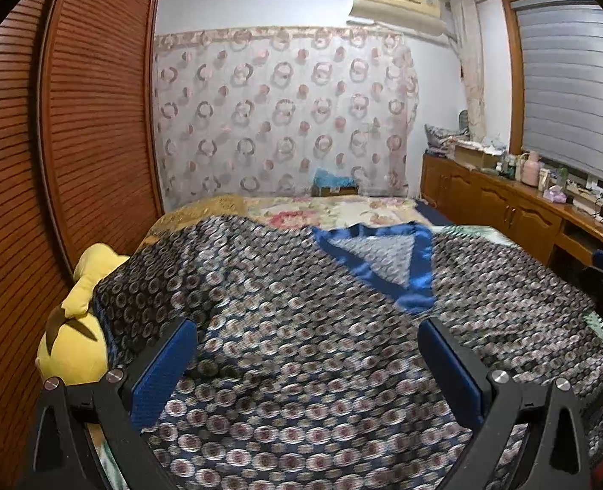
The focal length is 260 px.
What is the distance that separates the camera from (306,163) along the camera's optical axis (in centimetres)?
208.9

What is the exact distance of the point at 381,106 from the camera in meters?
1.911

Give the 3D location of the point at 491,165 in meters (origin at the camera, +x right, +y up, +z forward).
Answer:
(1.361, 0.575, 1.466)

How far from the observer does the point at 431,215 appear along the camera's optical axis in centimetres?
135.9

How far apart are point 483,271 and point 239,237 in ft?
1.216

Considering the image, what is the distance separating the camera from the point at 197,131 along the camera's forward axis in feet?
6.166

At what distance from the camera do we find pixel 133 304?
230mm

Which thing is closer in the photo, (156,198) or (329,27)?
(156,198)

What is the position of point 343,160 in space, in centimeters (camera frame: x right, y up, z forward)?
(34.7, 70.5, 209.6)

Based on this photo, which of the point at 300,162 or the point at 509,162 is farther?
the point at 300,162

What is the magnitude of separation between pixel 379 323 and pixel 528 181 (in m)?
1.812

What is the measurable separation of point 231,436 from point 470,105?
2.525 metres

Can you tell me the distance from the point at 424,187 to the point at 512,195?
1042mm

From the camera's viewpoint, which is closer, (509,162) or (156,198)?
(156,198)

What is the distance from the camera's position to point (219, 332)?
8.32 inches

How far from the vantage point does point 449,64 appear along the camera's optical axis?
1729mm

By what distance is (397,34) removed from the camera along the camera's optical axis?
1.609 m
